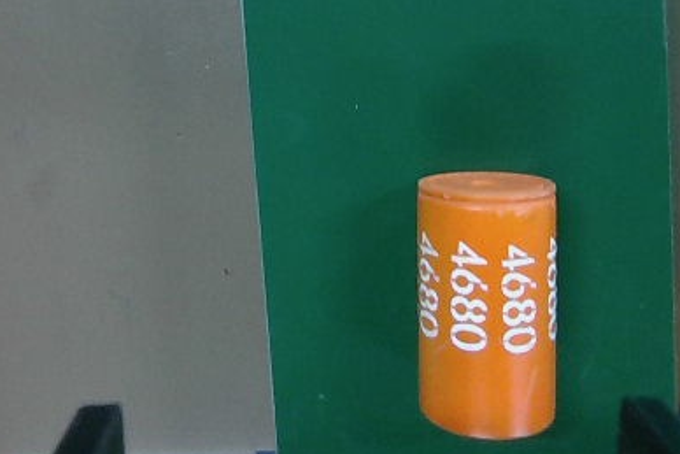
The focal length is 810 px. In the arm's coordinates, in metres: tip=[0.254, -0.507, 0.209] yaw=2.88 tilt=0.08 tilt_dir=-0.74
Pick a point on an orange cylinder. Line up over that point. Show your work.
Orange cylinder: at (488, 223)
Spot straight below the gripper: (366, 263)
Offset right in the picture: about 0.037 m
Offset up in the picture: about 0.024 m
Picture right, in the arm's axes = (cos(yaw), sin(yaw)) = (cos(2.88), sin(2.88)) = (-0.966, 0.259)
Picture up, in the arm's axes = (-sin(yaw), cos(yaw)) = (-0.259, -0.966)
Move = offset right * picture right + offset up * picture up = 0.037 * (-0.966, 0.259) + 0.024 * (-0.259, -0.966) = (-0.042, -0.014) m
New position = tip + move = (0.254, -0.507) + (-0.042, -0.014) = (0.212, -0.521) m
Distance to move = sqrt((-0.042)^2 + (-0.014)^2) = 0.044 m
Already lined up (within 0.02 m)? 0.044 >= 0.02, so no
